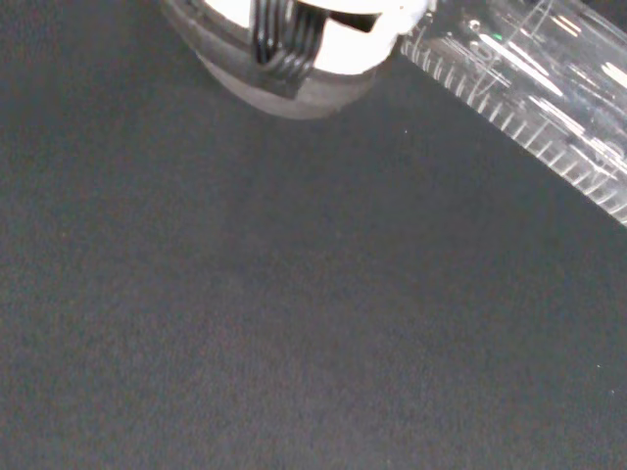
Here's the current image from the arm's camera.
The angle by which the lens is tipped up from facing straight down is 7 deg.
